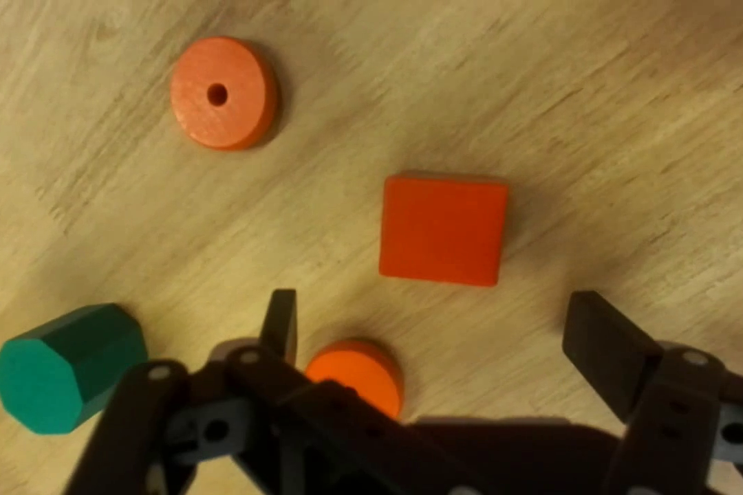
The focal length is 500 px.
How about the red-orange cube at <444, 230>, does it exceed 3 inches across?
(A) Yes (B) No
(B)
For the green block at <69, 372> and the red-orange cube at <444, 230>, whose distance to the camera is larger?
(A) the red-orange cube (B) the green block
(B)
